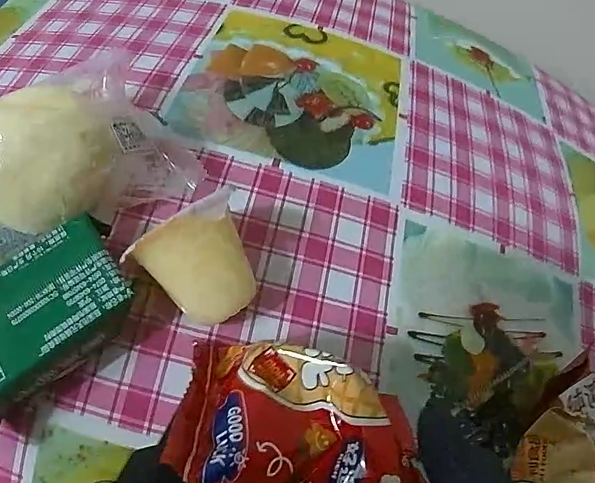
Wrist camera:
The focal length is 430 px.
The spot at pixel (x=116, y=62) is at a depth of 0.206m.
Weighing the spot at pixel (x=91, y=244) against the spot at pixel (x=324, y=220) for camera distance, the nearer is the spot at pixel (x=91, y=244).
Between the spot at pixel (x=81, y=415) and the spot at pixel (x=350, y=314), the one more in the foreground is the spot at pixel (x=81, y=415).
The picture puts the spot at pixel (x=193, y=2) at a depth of 0.246m.
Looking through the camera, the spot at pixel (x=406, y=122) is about 0.231m away.
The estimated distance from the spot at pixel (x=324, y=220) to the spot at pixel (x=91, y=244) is 0.099m.
